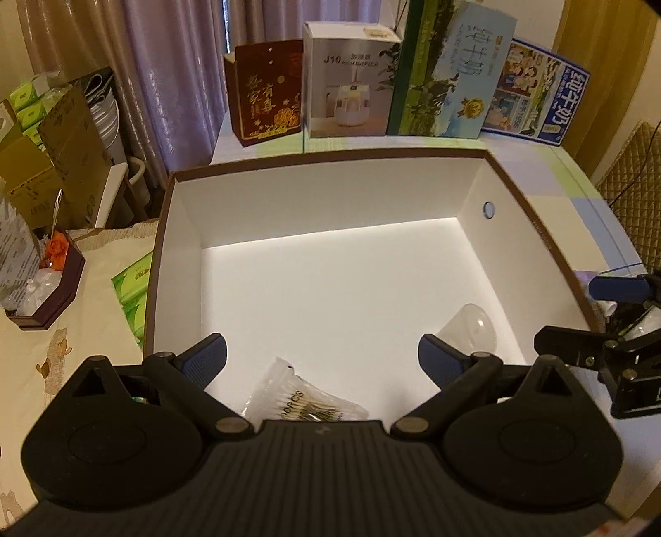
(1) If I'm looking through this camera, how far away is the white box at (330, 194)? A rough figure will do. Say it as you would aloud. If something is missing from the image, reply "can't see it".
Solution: Thirty-two centimetres
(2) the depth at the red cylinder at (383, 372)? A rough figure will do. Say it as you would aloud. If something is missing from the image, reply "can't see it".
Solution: can't see it
